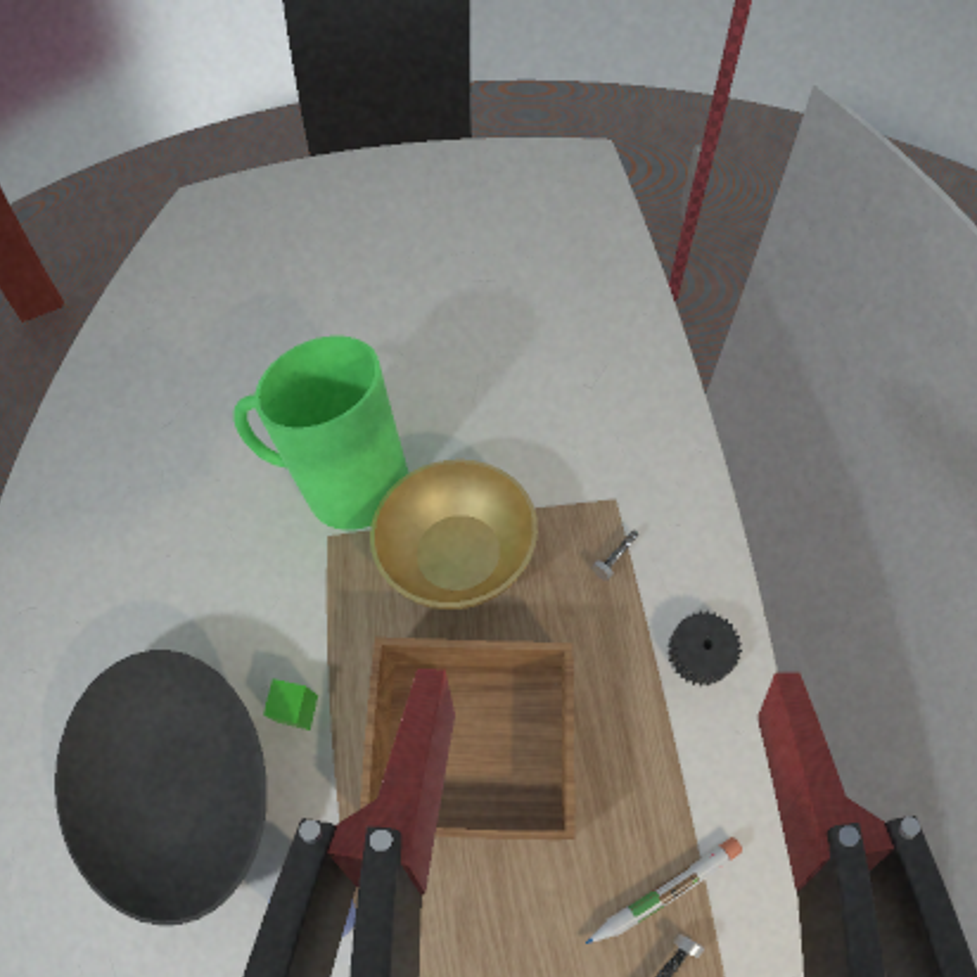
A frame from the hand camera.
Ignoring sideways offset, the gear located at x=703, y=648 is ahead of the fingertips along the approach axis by 156 millimetres.
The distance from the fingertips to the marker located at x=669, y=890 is 219 millimetres.
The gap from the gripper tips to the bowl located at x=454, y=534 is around 271 millimetres.
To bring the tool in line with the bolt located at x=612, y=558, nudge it right.
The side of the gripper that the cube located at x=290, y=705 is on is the left.
